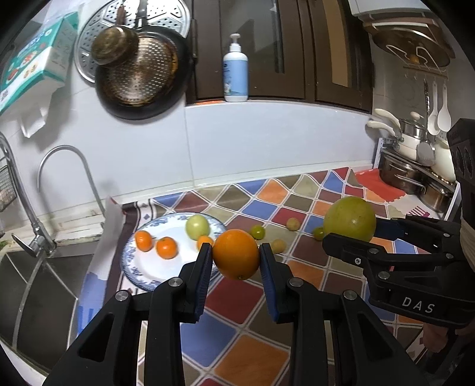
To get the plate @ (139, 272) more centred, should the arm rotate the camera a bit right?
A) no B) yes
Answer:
A) no
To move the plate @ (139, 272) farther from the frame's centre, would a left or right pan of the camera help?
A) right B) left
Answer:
A) right
